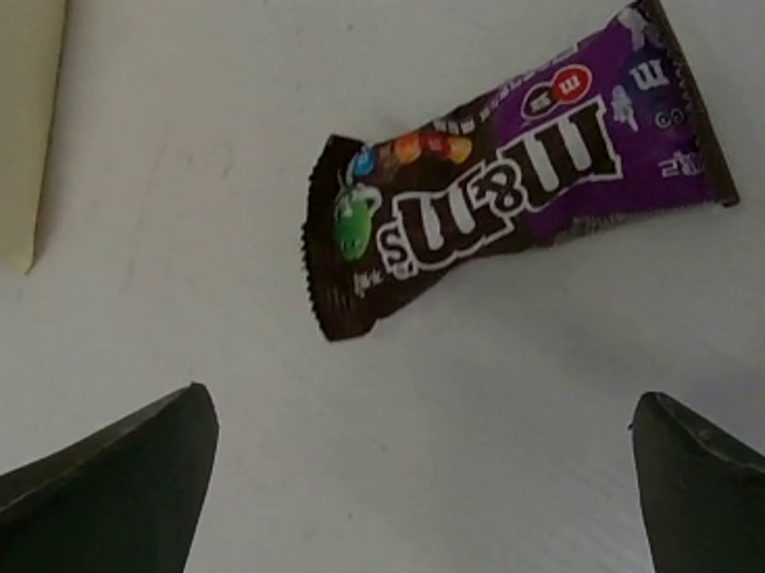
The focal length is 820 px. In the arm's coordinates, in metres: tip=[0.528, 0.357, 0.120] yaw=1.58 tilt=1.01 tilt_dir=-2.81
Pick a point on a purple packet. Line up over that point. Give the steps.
Purple packet: at (597, 140)
Where the gripper would land: (578, 393)
Gap right in the image: about 0.014 m
Gap up in the image: about 0.064 m
Image right, in the arm's axes = (cos(yaw), sin(yaw)) = (cos(1.58), sin(1.58)) = (-0.009, 1.000)
Image up, in the arm's axes = (-sin(yaw), cos(yaw)) = (-1.000, -0.009)
Move = gap right * image right + gap up * image up = 0.014 * (-0.009, 1.000) + 0.064 * (-1.000, -0.009) = (-0.064, 0.013) m
New position = tip + move = (0.528, 0.357) + (-0.064, 0.013) = (0.464, 0.370) m
Length of the move = sqrt((-0.064)^2 + 0.013^2) = 0.065 m
Lined up before moving (within 0.02 m)? 0.065 >= 0.02, so no
